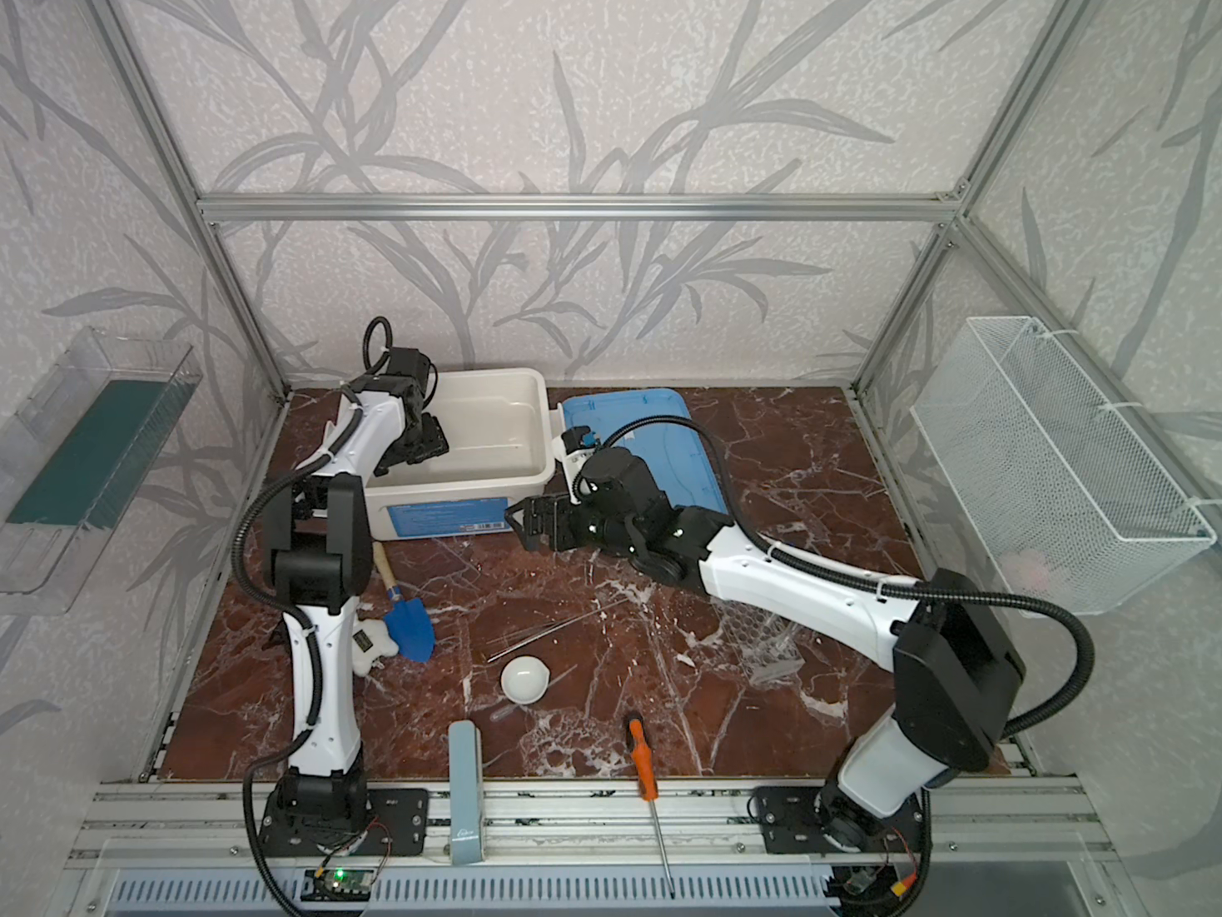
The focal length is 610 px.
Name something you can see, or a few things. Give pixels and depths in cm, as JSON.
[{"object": "thin metal rod", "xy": [604, 604], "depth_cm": 94.2}, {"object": "orange handled screwdriver", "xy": [637, 726], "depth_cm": 80.5}, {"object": "white molecule model", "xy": [370, 640], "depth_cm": 86.2}, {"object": "wooden handled blue brush", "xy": [409, 620], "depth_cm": 91.8}, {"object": "grey teal bar", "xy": [465, 738], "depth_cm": 76.3}, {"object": "aluminium frame profile", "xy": [211, 210], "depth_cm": 95.5}]
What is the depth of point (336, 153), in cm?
91.8
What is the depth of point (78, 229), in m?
0.753
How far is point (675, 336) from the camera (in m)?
1.203
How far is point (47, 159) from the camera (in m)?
0.706
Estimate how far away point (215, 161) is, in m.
0.923
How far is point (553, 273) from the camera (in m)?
1.091
